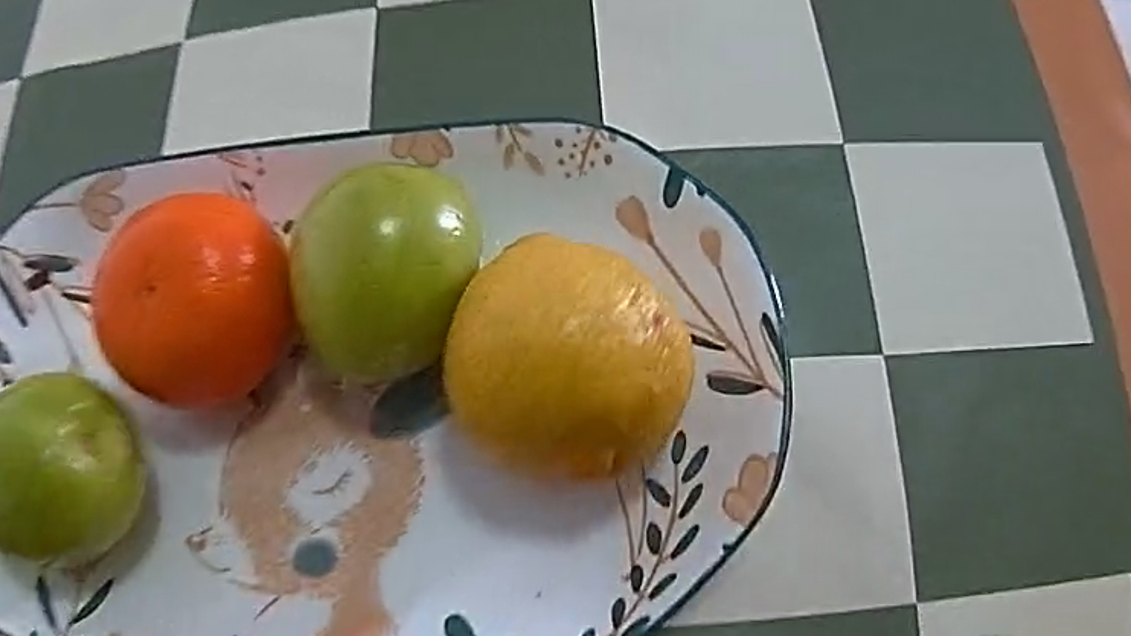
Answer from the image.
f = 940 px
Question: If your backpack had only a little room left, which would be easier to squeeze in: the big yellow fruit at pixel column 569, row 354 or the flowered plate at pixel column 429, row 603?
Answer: The big yellow fruit

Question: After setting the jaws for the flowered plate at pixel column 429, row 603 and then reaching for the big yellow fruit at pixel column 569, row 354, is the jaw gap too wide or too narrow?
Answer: Too wide

